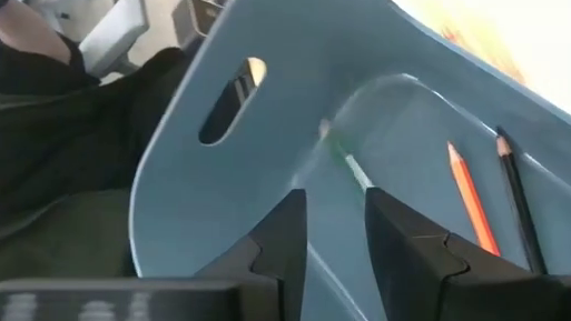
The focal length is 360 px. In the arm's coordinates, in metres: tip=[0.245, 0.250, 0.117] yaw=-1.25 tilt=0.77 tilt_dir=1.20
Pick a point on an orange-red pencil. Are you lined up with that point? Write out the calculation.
Orange-red pencil: pixel (471, 207)
Going straight down, the gripper lands at: (450, 187)
Error right in the image ≈ 0.012 m
Error up in the image ≈ -0.010 m
Image right, in the arm's axes = (cos(yaw), sin(yaw)) = (cos(-1.25), sin(-1.25)) = (0.315, -0.949)
Image up, in the arm's axes = (-sin(yaw), cos(yaw)) = (0.949, 0.315)
Move = error right × image right + error up × image up = 0.012 × (0.315, -0.949) + (-0.010) × (0.949, 0.315) = (-0.006, -0.015) m
Target = tip + move = (0.245, 0.250) + (-0.006, -0.015) = (0.239, 0.235) m
Length of the move = √((-0.006)² + (-0.015)²) = 0.016 m
Lined up (within 0.02 m)? 0.016 < 0.02, so yes
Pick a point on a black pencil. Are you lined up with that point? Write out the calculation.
Black pencil: pixel (515, 201)
Going straight down, the gripper lands at: (450, 187)
Error right in the image ≈ 0.034 m
Error up in the image ≈ -0.006 m
Image right, in the arm's axes = (cos(yaw), sin(yaw)) = (cos(-1.25), sin(-1.25)) = (0.315, -0.949)
Image up, in the arm's axes = (-sin(yaw), cos(yaw)) = (0.949, 0.315)
Move = error right × image right + error up × image up = 0.034 × (0.315, -0.949) + (-0.006) × (0.949, 0.315) = (0.005, -0.034) m
Target = tip + move = (0.245, 0.250) + (0.005, -0.034) = (0.250, 0.216) m
Length of the move = √(0.005² + (-0.034)²) = 0.034 m
Lined up (within 0.02 m)? 0.034 ≥ 0.02, so no
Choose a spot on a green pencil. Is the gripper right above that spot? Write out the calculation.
Green pencil: pixel (347, 163)
Going straight down, the gripper lands at: (450, 187)
Error right in the image ≈ -0.070 m
Error up in the image ≈ 0.015 m
Image right, in the arm's axes = (cos(yaw), sin(yaw)) = (cos(-1.25), sin(-1.25)) = (0.315, -0.949)
Image up, in the arm's axes = (-sin(yaw), cos(yaw)) = (0.949, 0.315)
Move = error right × image right + error up × image up = -0.070 × (0.315, -0.949) + 0.015 × (0.949, 0.315) = (-0.008, 0.071) m
Target = tip + move = (0.245, 0.250) + (-0.008, 0.071) = (0.237, 0.321) m
Length of the move = √((-0.008)² + 0.071²) = 0.071 m
Lined up (within 0.02 m)? 0.071 ≥ 0.02, so no
